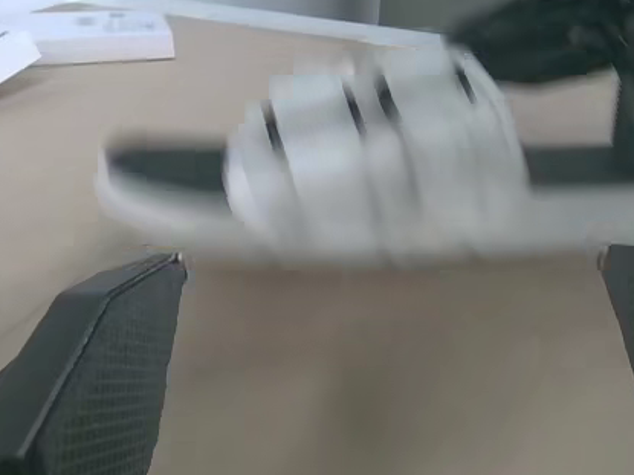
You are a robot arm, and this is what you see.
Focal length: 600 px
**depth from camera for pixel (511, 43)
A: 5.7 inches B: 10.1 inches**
B

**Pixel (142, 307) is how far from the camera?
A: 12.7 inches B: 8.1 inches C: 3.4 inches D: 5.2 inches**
C

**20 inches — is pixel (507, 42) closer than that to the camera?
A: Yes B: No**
A

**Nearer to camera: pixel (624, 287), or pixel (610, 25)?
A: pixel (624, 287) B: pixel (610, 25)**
A

